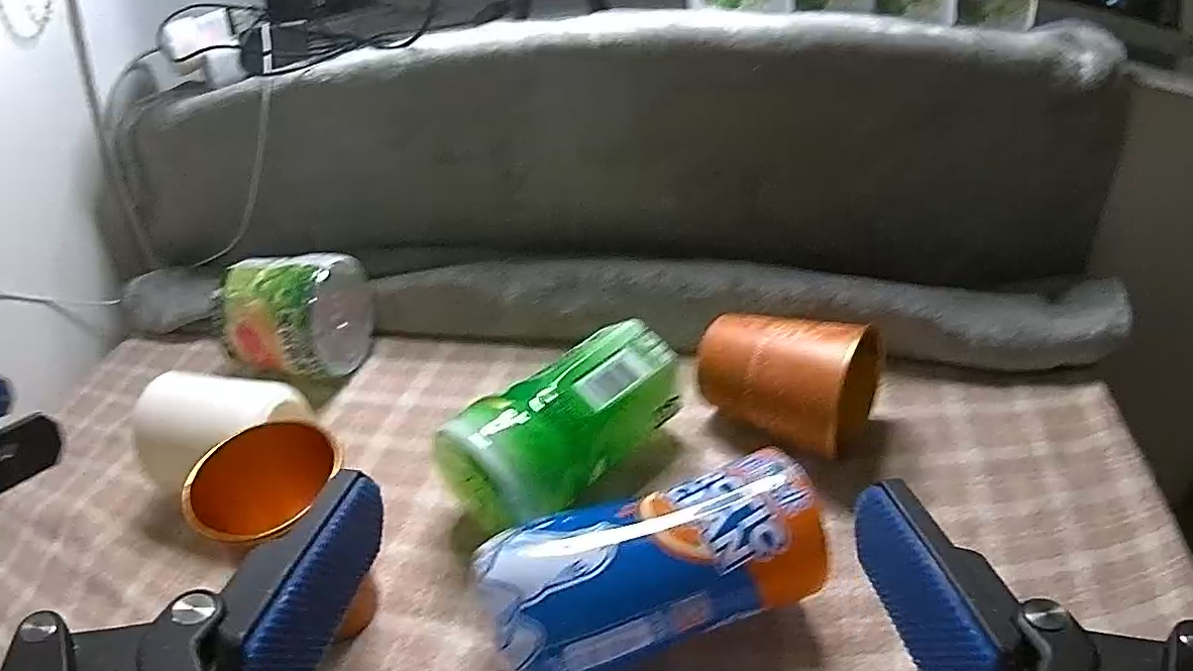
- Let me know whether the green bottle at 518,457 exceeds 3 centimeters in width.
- yes
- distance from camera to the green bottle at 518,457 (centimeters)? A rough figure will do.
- 26 centimeters
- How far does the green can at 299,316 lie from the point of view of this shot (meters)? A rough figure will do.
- 0.36 meters
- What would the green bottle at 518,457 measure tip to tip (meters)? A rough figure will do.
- 0.12 meters
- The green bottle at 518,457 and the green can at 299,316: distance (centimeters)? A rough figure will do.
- 20 centimeters
